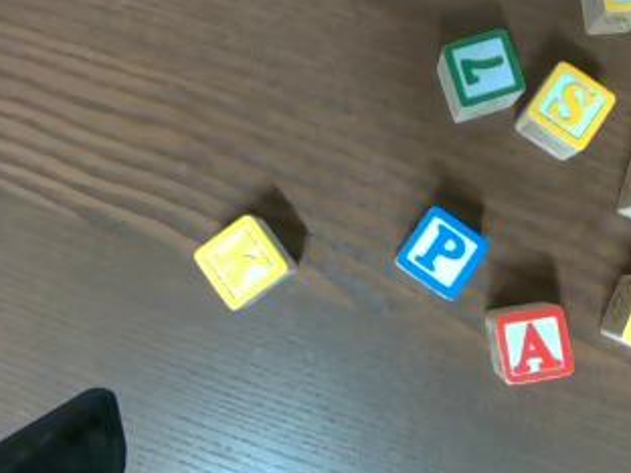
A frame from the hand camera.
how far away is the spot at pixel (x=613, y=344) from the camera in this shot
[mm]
about 297 mm

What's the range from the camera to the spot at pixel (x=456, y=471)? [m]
about 0.30 m

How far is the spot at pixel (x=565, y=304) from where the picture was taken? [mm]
about 300 mm

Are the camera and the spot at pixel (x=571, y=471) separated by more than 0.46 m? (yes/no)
no

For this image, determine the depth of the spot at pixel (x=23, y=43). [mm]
about 331 mm

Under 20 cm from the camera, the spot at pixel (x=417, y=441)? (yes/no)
no

